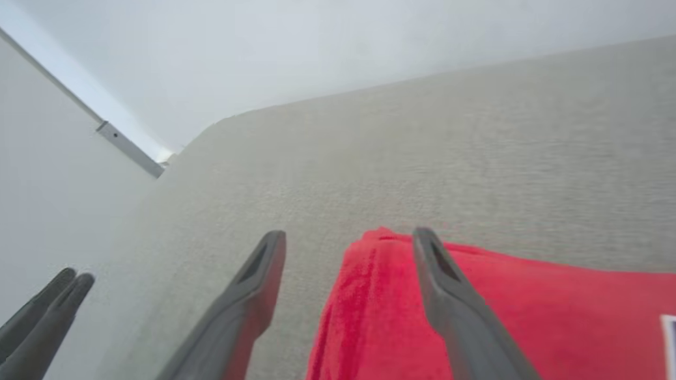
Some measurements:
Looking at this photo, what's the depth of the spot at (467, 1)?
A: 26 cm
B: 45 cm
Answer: B
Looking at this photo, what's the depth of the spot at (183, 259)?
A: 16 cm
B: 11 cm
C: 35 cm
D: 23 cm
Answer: C
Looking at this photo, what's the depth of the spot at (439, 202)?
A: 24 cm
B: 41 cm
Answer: A
